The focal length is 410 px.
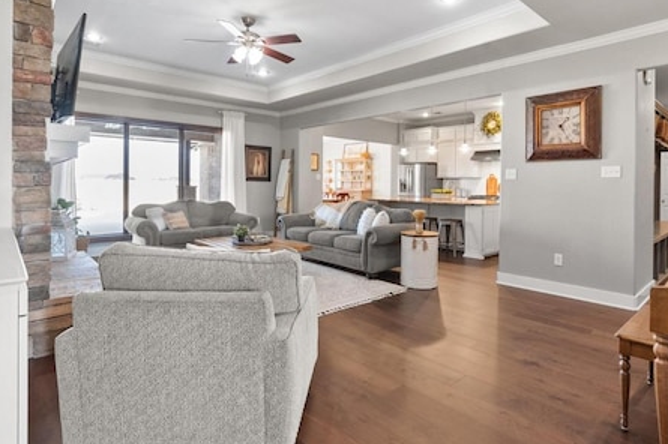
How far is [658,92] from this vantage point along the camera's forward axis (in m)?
5.19

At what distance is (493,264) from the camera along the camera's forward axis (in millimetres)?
5870

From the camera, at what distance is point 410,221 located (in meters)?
5.19

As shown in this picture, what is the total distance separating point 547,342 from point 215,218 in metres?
4.87

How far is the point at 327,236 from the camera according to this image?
5.38m

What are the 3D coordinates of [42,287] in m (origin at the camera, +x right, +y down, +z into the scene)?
(-1.86, 0.41, 2.71)

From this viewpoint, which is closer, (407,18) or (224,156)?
(407,18)

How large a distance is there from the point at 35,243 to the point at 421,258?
332 centimetres

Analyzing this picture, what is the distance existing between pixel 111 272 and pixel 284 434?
0.85 meters

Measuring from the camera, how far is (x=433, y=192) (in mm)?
8155

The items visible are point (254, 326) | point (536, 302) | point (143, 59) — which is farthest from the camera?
point (143, 59)

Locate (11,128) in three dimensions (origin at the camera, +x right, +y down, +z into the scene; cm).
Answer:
(-185, -55, 236)

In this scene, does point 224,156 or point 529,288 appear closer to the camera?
point 529,288

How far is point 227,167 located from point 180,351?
5.80 m

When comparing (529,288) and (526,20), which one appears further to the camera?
(529,288)

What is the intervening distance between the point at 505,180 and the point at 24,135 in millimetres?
4398

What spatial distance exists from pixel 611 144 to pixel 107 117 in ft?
21.3

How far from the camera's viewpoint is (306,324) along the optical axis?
203 centimetres

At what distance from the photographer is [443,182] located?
8.90 metres

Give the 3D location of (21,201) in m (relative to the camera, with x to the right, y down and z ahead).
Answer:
(-1.93, -0.14, 2.57)

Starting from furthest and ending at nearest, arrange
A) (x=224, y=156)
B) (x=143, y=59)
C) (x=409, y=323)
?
1. (x=224, y=156)
2. (x=143, y=59)
3. (x=409, y=323)

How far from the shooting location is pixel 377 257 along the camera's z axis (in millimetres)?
4774

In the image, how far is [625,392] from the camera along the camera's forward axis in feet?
6.24
